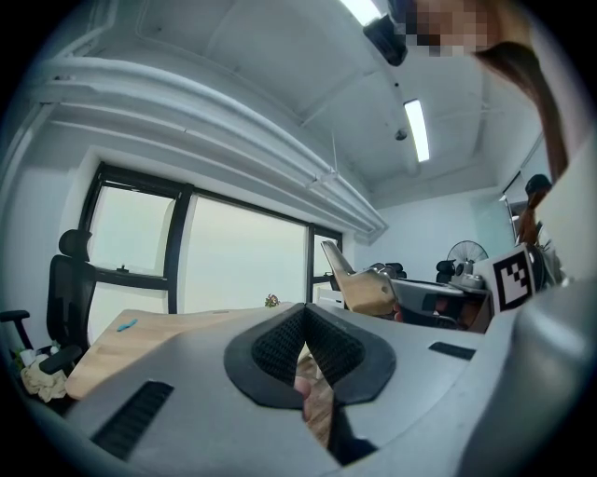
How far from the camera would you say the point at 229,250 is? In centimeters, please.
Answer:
135.0 centimeters
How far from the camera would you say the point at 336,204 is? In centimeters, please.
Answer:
193.8 centimeters
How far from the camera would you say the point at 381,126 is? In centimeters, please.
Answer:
172.7 centimeters
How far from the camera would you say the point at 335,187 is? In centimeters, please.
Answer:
157.4 centimeters
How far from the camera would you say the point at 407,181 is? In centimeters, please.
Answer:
267.1 centimeters
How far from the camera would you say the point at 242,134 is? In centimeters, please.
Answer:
83.4 centimeters
